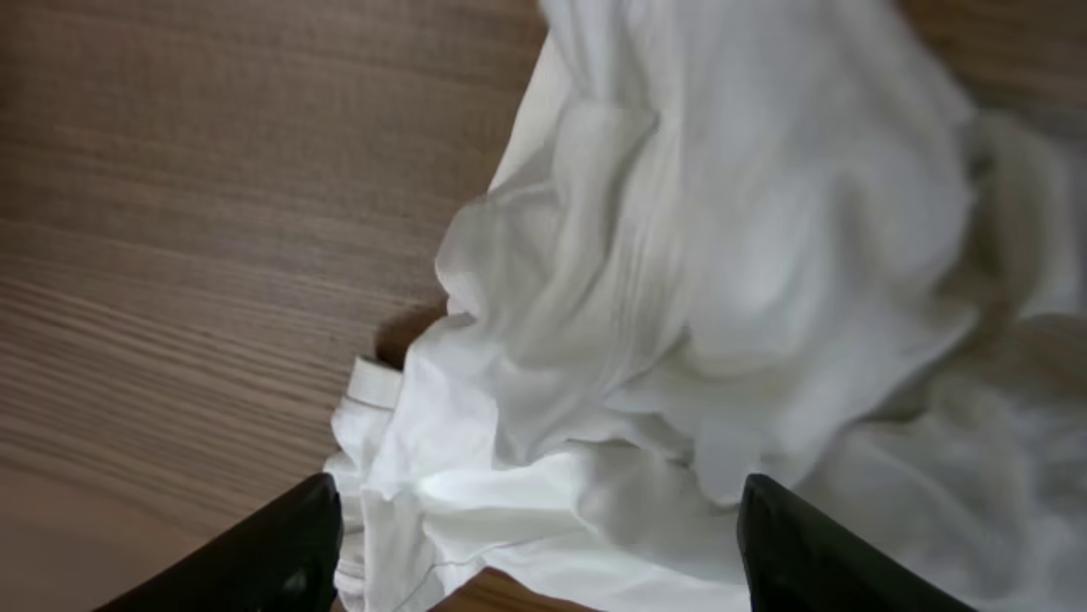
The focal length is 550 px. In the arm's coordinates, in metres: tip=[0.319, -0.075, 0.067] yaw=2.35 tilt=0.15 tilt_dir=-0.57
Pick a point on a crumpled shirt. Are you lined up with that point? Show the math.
Crumpled shirt: pixel (731, 255)
Going straight down, the gripper lands at: (575, 330)
Error right in the image ~ 0.038 m
Error up in the image ~ 0.021 m
Image right, in the arm's axes = (cos(yaw), sin(yaw)) = (cos(2.35), sin(2.35)) = (-0.703, 0.711)
Image up, in the arm's axes = (-sin(yaw), cos(yaw)) = (-0.711, -0.703)
Move = error right * image right + error up * image up = 0.038 * (-0.703, 0.711) + 0.021 * (-0.711, -0.703) = (-0.042, 0.012) m
Target = tip + move = (0.319, -0.075) + (-0.042, 0.012) = (0.277, -0.063) m
Distance to move = sqrt((-0.042)**2 + 0.012**2) = 0.044 m
Lined up (within 0.02 m)? 0.044 >= 0.02, so no
